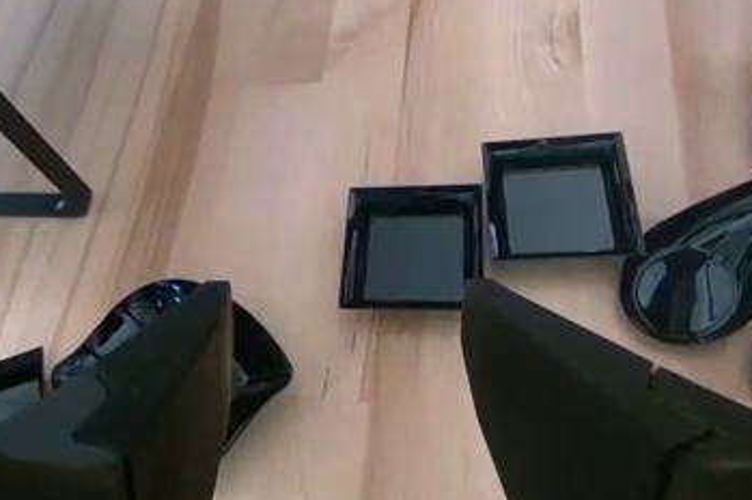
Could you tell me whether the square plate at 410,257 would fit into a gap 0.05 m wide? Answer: no
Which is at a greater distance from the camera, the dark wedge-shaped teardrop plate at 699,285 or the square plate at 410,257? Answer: Farther: the square plate
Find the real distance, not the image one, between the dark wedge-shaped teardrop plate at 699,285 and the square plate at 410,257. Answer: I'd say 118 mm.
